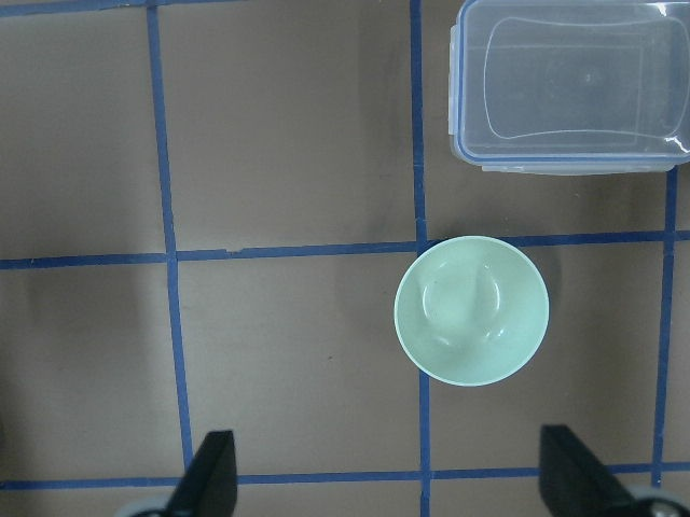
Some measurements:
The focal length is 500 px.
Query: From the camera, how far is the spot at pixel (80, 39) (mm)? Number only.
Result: 464
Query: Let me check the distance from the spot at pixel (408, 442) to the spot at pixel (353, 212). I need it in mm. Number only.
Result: 243
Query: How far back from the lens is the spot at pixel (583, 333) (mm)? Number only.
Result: 495
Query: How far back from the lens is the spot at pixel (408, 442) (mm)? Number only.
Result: 514
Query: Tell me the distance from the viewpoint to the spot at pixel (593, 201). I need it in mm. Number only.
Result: 478
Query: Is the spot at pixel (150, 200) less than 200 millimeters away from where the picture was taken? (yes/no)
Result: No
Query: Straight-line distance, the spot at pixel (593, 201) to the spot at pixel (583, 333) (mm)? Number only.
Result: 130
